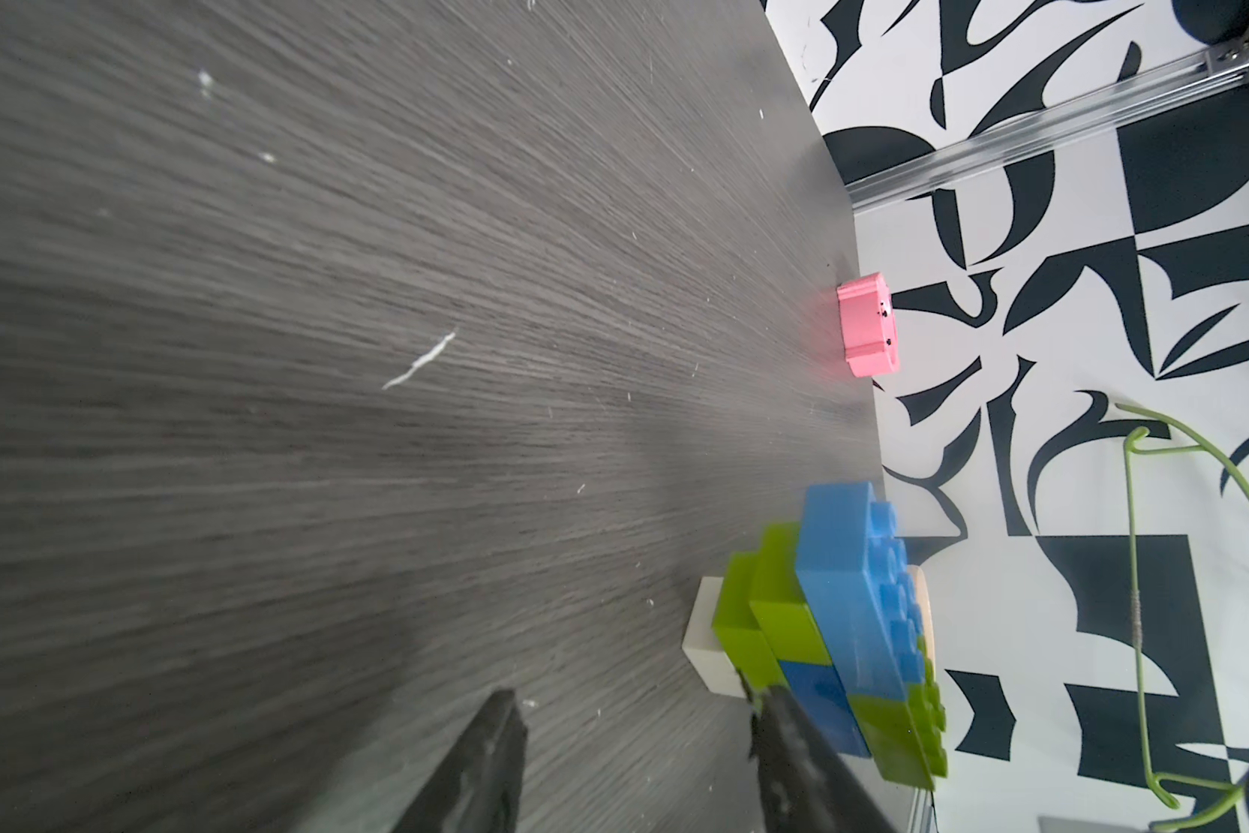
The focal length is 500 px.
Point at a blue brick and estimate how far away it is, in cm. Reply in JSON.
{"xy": [854, 579], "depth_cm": 13.1}
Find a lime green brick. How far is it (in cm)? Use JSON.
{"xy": [779, 605], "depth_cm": 14.7}
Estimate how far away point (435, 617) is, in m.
0.11
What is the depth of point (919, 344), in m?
0.71
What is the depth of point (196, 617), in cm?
7.7
